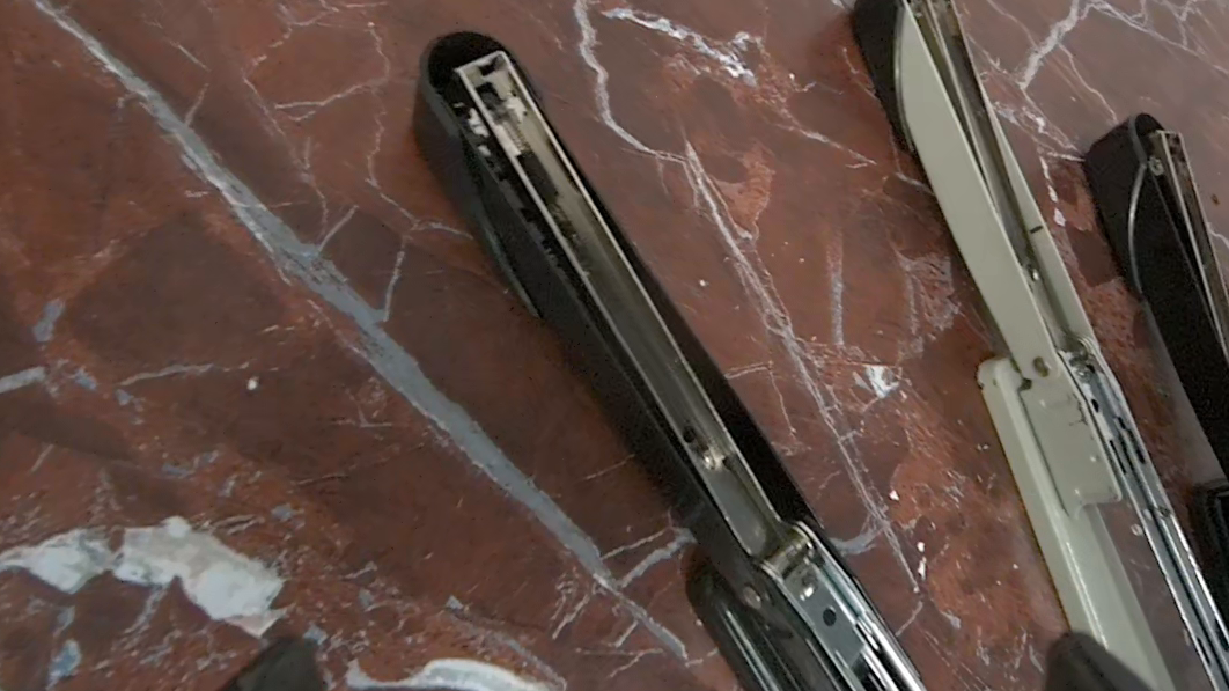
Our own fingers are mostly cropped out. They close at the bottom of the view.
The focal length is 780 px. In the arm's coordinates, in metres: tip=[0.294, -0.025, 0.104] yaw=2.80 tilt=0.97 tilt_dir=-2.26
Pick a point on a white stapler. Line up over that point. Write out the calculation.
White stapler: at (1051, 411)
Going straight down, the gripper lands at: (481, 654)
Error right in the image ≈ 0.171 m
Error up in the image ≈ 0.061 m
Image right, in the arm's axes = (cos(yaw), sin(yaw)) = (cos(2.80), sin(2.80)) = (-0.942, 0.335)
Image up, in the arm's axes = (-sin(yaw), cos(yaw)) = (-0.335, -0.942)
Move = error right × image right + error up × image up = 0.171 × (-0.942, 0.335) + 0.061 × (-0.335, -0.942) = (-0.182, 0.000) m
Goal = tip + move = (0.294, -0.025) + (-0.182, 0.000) = (0.112, -0.025) m
Length of the move = √((-0.182)² + 0.000²) = 0.182 m
Lined up before the move (within 0.02 m)? 0.182 ≥ 0.02, so no
